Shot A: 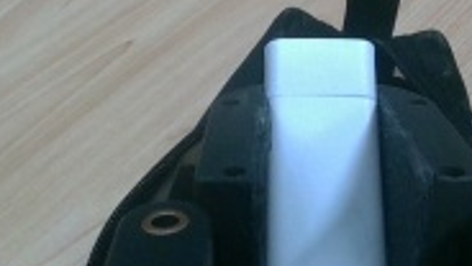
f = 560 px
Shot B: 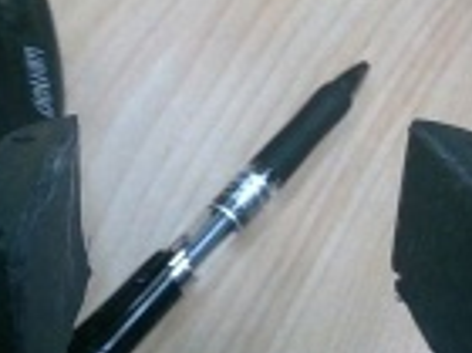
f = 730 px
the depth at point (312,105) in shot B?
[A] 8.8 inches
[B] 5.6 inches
[A] 8.8 inches
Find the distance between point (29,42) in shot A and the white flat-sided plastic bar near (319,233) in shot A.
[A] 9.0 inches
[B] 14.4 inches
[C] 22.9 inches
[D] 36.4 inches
[A] 9.0 inches
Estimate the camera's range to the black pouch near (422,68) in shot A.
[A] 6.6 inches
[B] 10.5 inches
[A] 6.6 inches
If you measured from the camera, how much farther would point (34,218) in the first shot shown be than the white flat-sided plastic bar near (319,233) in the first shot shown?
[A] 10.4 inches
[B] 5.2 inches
[B] 5.2 inches
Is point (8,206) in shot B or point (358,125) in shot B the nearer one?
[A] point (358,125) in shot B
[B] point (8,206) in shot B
[B] point (8,206) in shot B
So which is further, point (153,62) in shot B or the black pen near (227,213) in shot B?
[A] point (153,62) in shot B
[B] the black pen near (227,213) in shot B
[A] point (153,62) in shot B
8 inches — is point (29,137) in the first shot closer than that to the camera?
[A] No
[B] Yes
[A] No
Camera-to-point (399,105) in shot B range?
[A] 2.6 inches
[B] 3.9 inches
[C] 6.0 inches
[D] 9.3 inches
[D] 9.3 inches
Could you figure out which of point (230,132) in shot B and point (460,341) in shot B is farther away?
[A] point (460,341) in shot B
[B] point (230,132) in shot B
[B] point (230,132) in shot B
